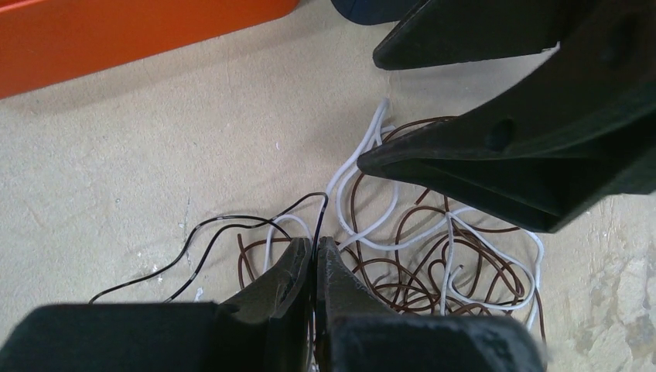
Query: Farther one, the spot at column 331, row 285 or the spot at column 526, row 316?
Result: the spot at column 526, row 316
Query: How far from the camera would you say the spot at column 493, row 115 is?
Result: 8.4 centimetres
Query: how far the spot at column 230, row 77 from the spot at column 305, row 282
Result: 12.7 centimetres
